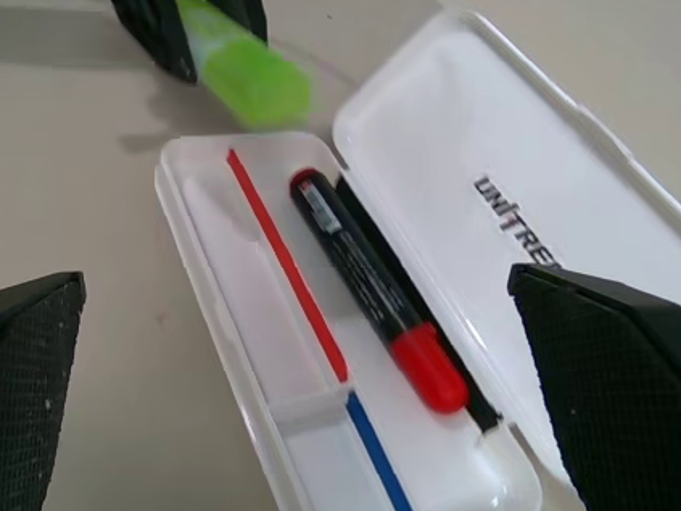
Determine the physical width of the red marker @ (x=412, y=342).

1.7 cm

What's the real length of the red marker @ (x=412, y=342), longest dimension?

12.3 cm

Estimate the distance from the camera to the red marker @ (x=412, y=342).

24.5 cm

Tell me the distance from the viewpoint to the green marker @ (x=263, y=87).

23.3 cm

